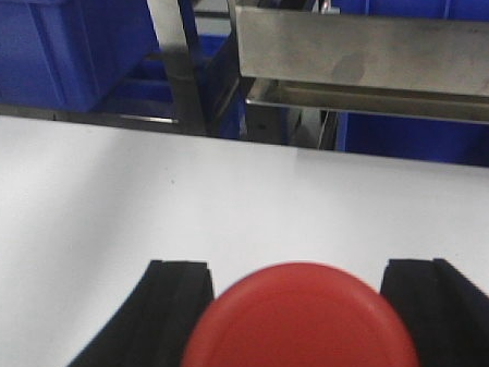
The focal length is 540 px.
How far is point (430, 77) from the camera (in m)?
0.490
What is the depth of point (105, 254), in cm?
52.2
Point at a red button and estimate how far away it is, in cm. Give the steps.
Position in the image: (302, 352)
Edge pixels: (186, 349), (414, 349)
Span in the image = 414 - 186 = 228 px
Physical span ~ 3.7 cm
Distance from the camera = focal length * physical span / span in the image = 540 * 3.7 / 228 = 8.8 cm
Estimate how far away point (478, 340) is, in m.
0.088
